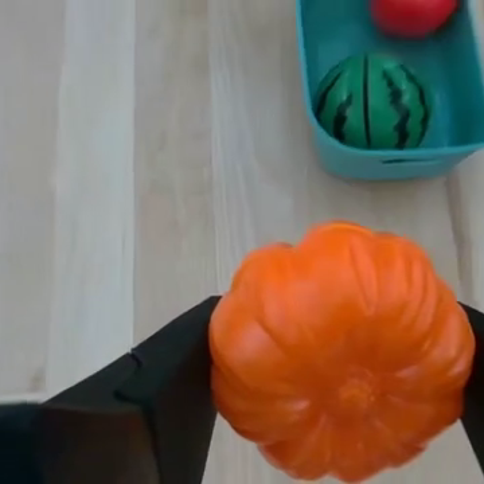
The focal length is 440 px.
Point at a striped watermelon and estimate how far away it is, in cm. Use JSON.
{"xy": [371, 105], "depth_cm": 21.2}
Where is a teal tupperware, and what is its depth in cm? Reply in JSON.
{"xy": [339, 34], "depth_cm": 28.4}
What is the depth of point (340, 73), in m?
0.217
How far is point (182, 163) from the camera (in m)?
0.263
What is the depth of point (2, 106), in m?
0.268
